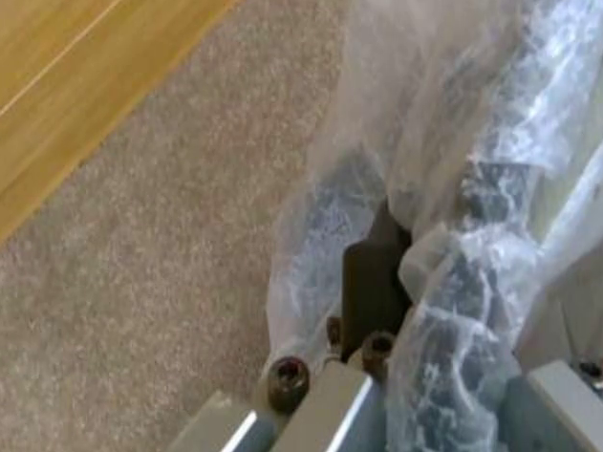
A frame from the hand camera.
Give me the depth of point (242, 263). About 400 millimeters.
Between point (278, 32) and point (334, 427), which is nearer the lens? Point (334, 427).
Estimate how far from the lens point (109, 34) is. About 376 millimeters.
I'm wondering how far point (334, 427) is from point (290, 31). About 395 millimeters.
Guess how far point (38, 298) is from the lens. About 407 millimeters.
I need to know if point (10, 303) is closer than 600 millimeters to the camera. Yes.
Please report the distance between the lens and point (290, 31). About 440 millimeters.
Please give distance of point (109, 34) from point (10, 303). About 184 millimeters.
